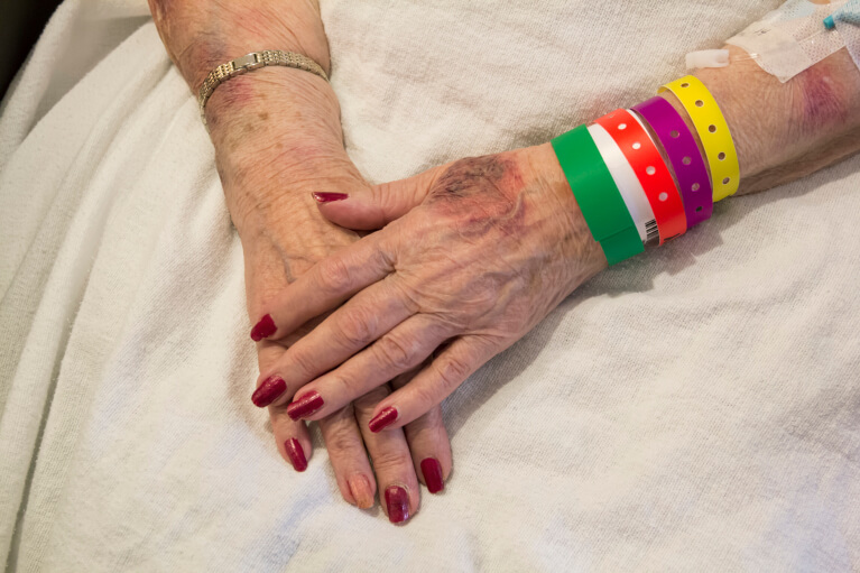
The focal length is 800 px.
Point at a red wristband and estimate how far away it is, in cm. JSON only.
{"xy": [648, 172], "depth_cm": 36.3}
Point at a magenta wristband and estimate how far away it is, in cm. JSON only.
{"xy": [681, 157], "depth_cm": 36.8}
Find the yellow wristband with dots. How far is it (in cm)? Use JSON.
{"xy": [710, 133], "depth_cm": 37.3}
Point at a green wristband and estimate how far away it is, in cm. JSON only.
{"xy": [598, 195], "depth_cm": 36.8}
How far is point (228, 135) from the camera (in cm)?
42.6
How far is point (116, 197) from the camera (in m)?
0.435
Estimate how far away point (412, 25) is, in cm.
42.1
